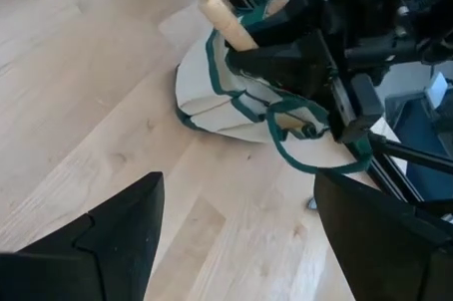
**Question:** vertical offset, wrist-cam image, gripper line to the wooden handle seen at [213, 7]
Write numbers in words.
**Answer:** up six centimetres

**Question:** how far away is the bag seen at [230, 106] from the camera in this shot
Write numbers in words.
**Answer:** thirty-four centimetres

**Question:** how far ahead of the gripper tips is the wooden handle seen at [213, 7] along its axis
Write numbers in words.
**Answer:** fourteen centimetres

